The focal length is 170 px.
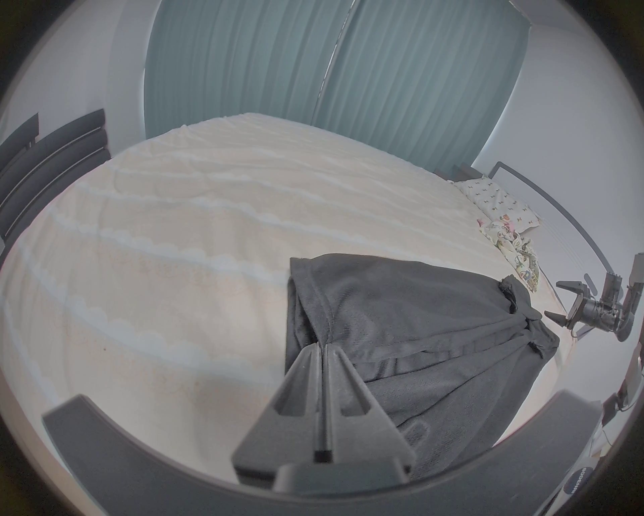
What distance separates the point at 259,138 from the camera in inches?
17.48

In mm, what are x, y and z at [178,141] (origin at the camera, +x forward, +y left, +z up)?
(313, 363, 297)

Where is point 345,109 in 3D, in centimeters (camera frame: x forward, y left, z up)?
(112.1, -19.1, 117.7)

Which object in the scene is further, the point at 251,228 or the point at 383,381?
the point at 251,228

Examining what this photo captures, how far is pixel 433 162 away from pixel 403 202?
5.318 feet

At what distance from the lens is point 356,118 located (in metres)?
1.17

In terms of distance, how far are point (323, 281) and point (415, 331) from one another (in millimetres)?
92

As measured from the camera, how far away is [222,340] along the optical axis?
0.10m

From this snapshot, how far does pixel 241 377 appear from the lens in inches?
3.45

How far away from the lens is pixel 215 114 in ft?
3.61

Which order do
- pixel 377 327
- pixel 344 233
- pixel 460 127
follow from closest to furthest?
pixel 377 327 < pixel 344 233 < pixel 460 127

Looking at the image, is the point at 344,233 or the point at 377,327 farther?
the point at 344,233

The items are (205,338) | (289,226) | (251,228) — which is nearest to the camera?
(205,338)

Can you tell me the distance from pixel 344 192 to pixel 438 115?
1679mm

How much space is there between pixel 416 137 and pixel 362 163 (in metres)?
1.28

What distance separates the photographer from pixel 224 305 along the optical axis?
0.11 m

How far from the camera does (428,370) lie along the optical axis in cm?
11.3

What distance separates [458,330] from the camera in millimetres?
146

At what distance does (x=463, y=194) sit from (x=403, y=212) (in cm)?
129.6

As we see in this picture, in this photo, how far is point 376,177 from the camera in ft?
1.46

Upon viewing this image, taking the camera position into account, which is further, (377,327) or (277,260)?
(277,260)

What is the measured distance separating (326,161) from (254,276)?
15.02 inches

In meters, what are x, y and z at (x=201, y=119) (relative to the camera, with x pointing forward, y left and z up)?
(1.114, 1.078, 1.248)
